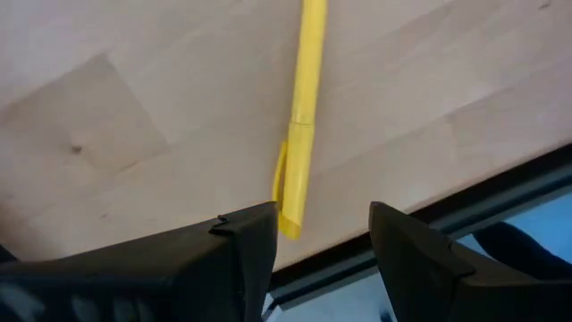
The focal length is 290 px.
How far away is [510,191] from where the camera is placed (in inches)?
5.76

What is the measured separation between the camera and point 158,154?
11.4 cm

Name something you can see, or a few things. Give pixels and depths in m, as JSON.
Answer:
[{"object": "yellow pen", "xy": [302, 116], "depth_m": 0.112}]

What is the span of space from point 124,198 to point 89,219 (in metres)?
0.018

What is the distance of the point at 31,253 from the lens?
122mm

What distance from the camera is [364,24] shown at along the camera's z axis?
0.107 meters

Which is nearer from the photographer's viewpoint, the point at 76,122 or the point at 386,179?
the point at 76,122

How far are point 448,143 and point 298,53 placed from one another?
0.081m

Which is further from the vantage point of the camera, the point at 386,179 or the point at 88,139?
the point at 386,179

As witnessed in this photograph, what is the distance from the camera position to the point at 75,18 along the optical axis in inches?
3.64

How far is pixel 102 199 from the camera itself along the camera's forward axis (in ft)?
0.384

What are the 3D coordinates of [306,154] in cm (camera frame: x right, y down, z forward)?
(0.7, -0.4, 11.6)

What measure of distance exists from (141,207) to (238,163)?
0.148ft

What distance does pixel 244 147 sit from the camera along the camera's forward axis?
11.8 centimetres

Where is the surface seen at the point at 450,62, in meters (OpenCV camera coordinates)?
(0.066, -0.042, 0.117)

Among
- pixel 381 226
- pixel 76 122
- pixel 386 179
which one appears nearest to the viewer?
pixel 381 226

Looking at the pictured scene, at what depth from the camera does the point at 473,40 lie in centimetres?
11.5

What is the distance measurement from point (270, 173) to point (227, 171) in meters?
0.018
